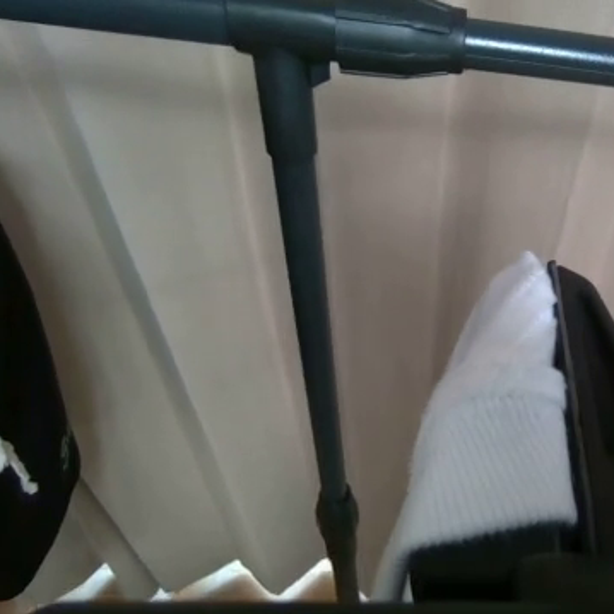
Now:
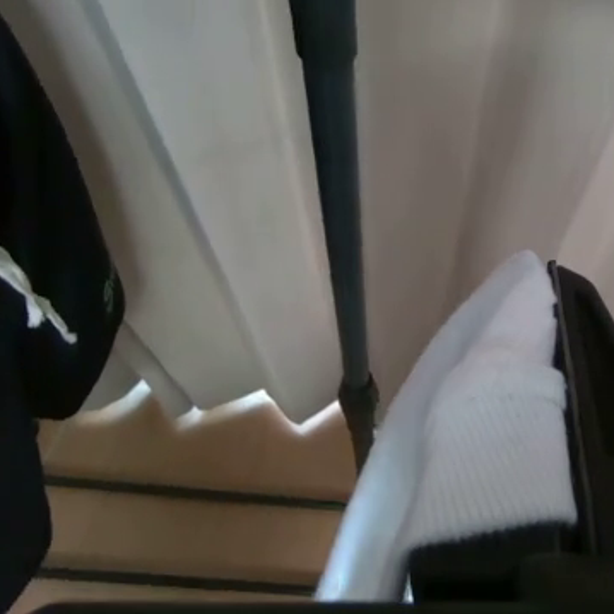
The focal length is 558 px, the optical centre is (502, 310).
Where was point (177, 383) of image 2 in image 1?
[142, 563]
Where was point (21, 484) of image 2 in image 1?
out of view
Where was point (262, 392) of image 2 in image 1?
[236, 563]
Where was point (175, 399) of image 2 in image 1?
[139, 582]
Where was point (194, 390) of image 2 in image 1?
[160, 569]
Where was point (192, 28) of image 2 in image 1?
[175, 182]
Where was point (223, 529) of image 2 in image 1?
out of view
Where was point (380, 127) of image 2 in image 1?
[348, 255]
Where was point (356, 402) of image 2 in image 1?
[336, 519]
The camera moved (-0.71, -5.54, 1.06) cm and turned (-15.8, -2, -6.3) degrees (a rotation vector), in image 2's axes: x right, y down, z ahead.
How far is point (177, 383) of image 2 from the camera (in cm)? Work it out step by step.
In image 1: (142, 563)
Lens distortion: too large to triangulate
Depth ≈ 114.3 cm
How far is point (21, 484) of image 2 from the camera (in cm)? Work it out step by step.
In image 1: out of view, so can't triangulate
Depth ≈ 50.2 cm
